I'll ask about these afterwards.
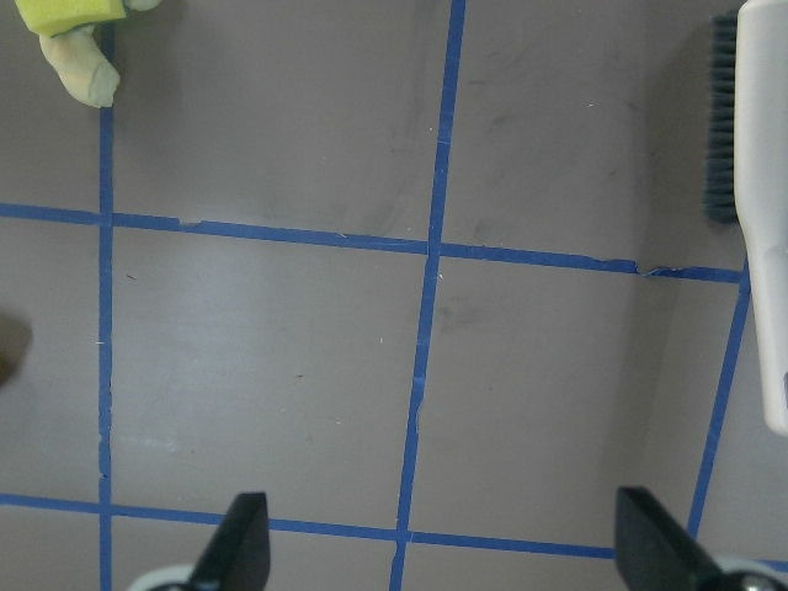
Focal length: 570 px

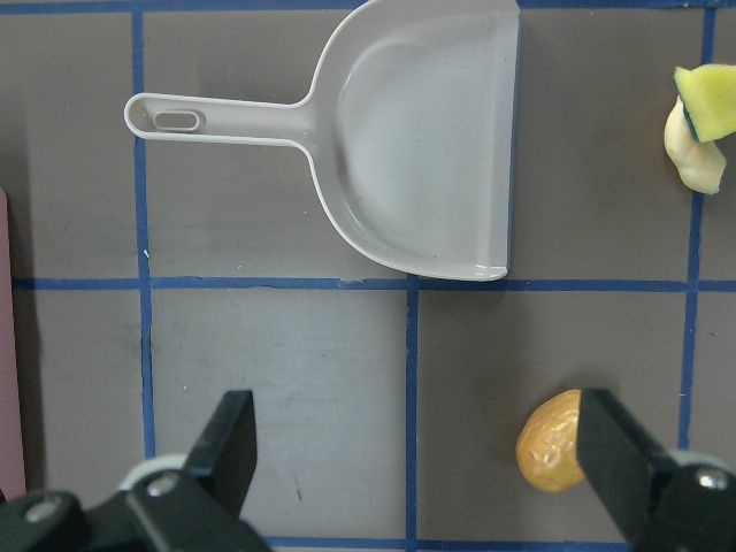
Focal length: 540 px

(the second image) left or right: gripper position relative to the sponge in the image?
Left
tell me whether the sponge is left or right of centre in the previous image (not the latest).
Left
